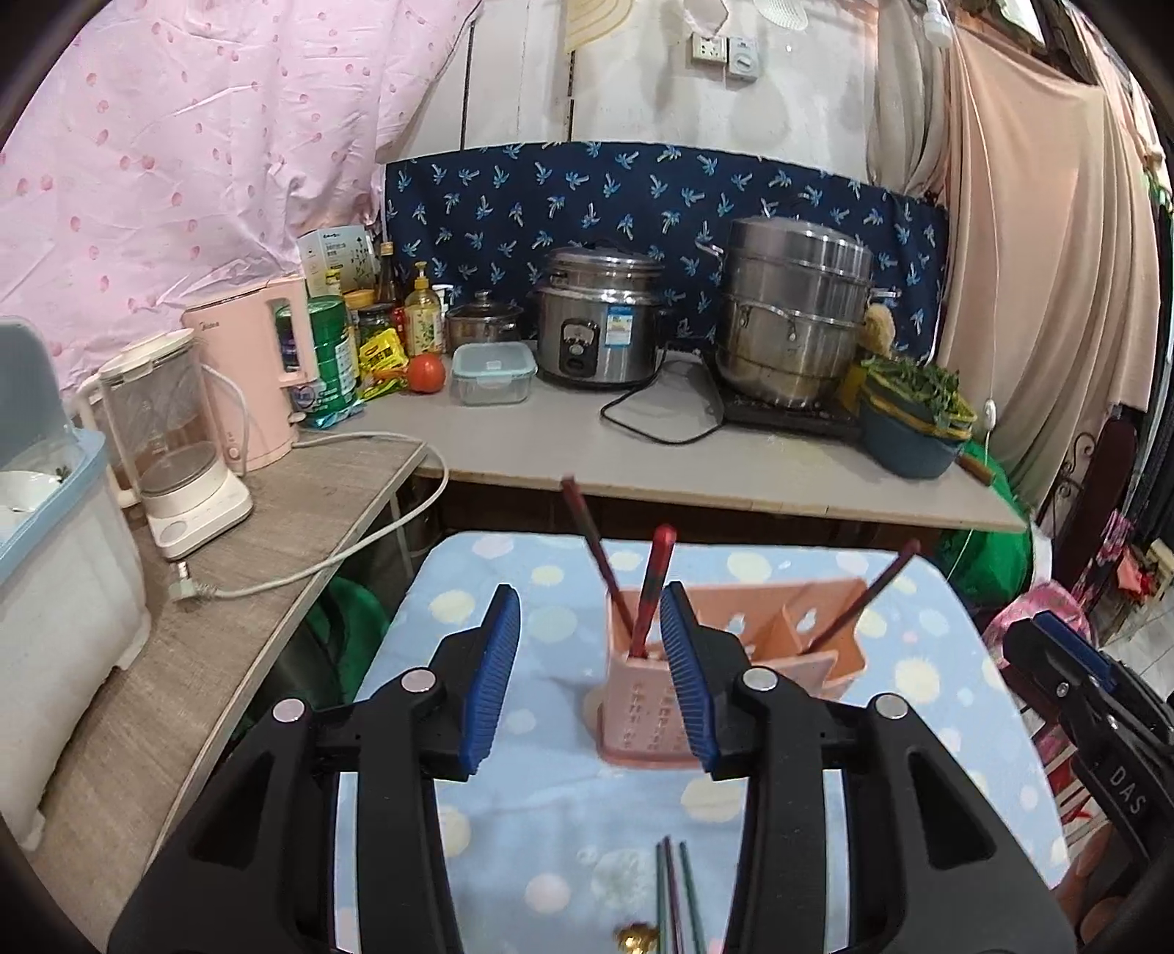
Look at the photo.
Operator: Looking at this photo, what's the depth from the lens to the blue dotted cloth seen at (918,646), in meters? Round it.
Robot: 0.38 m
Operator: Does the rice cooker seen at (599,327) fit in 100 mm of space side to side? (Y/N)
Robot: N
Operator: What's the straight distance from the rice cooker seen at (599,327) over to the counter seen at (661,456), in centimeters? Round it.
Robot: 28 cm
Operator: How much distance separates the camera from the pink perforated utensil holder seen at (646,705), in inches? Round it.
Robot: 10 in
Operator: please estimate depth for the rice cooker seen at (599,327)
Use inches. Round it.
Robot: 30 in
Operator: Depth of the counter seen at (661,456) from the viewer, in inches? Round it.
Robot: 26 in
